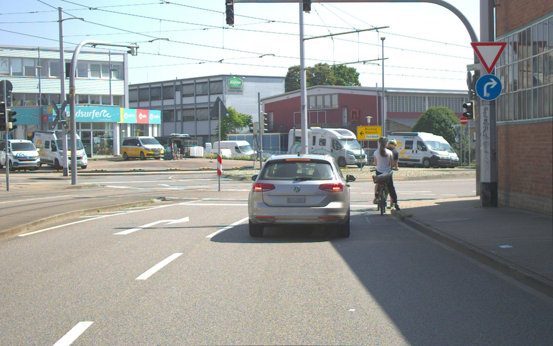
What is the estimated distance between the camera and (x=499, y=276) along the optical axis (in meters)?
12.1

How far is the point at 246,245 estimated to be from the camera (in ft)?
53.0

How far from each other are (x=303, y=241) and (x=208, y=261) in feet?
11.4

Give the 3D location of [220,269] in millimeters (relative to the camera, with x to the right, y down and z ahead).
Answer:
(-706, 1294, 12929)

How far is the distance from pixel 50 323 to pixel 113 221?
12805 mm

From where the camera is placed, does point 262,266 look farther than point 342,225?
No

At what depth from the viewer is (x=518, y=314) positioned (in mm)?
9312

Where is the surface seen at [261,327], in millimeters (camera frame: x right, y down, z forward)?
(-111, 1380, 8672)

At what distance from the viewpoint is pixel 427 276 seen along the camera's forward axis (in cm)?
1228

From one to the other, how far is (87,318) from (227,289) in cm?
238

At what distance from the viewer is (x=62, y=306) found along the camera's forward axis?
968 cm

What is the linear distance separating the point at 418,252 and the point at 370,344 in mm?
7314

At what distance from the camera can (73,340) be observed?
7929mm

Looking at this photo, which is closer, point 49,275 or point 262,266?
point 49,275

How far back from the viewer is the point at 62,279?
11867 millimetres

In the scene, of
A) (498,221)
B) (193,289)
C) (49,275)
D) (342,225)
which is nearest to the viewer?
(193,289)

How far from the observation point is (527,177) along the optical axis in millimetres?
21808

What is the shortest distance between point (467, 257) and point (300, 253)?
2463 mm

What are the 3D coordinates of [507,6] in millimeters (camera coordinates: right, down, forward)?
(5414, -3761, 22930)

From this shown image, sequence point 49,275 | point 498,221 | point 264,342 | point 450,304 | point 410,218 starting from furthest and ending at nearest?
1. point 410,218
2. point 498,221
3. point 49,275
4. point 450,304
5. point 264,342

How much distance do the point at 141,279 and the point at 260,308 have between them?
258cm

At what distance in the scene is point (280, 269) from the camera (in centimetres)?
1299

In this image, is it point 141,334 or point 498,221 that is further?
point 498,221
